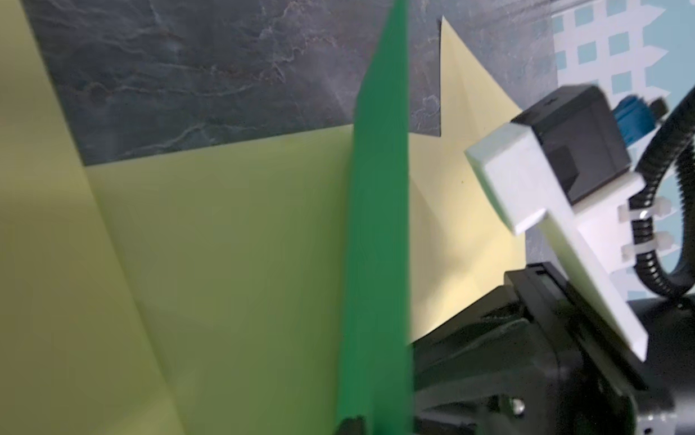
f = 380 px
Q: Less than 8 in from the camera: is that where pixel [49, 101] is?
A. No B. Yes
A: B
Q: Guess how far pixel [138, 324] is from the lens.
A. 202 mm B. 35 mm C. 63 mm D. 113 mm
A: D
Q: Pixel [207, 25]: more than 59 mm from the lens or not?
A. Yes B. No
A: A
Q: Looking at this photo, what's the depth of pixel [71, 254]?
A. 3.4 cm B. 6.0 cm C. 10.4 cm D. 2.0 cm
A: C
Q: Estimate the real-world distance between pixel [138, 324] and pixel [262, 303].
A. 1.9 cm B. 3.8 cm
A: B
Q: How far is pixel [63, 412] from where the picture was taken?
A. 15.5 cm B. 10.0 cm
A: B
